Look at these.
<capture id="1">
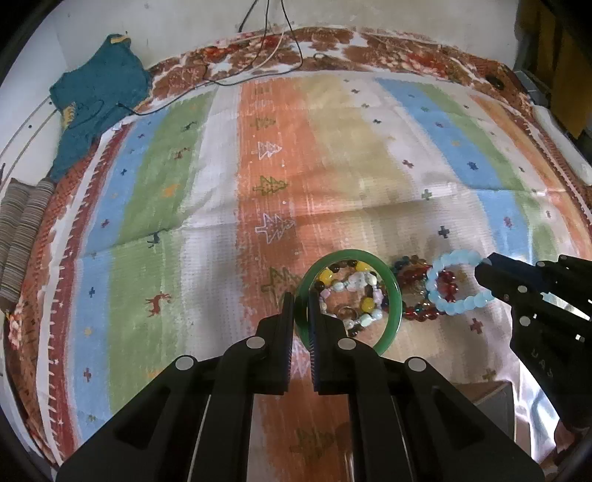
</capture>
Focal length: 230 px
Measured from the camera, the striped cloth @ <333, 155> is 29.4 centimetres away.
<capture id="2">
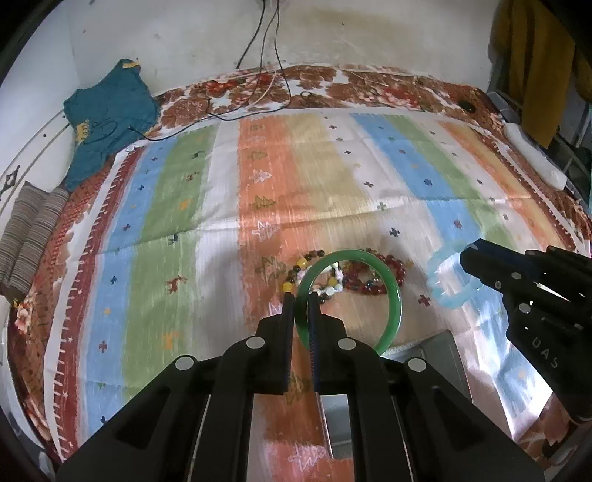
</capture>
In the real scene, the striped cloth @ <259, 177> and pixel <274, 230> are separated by 13.3 centimetres, point to point.
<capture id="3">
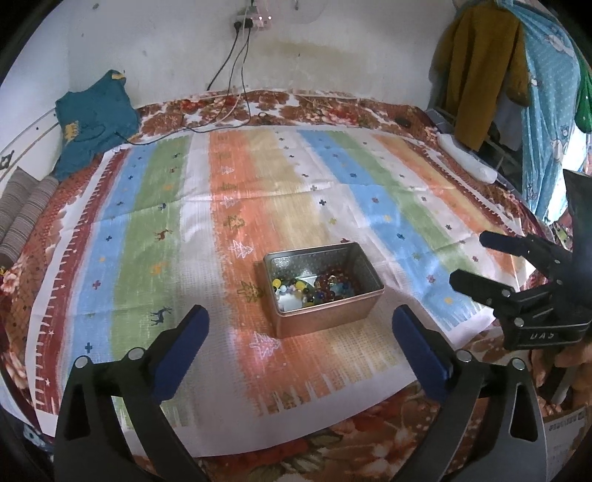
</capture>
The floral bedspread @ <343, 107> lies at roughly 97.4 centimetres from the camera.
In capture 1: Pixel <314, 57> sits 49.1 centimetres from the camera.
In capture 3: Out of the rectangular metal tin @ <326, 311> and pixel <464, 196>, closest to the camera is the rectangular metal tin @ <326, 311>.
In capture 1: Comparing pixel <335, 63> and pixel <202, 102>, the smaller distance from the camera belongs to pixel <202, 102>.
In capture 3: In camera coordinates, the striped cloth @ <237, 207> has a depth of 44.6 centimetres.
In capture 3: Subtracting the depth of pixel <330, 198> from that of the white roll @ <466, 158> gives 35.1 centimetres.
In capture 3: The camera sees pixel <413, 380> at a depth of 23.1 centimetres.
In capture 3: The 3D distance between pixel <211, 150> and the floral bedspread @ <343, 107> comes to 73.2 centimetres.
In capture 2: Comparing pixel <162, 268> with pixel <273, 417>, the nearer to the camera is pixel <273, 417>.
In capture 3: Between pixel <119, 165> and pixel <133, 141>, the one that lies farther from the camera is pixel <133, 141>.
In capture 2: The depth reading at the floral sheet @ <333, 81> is 69.9 centimetres.
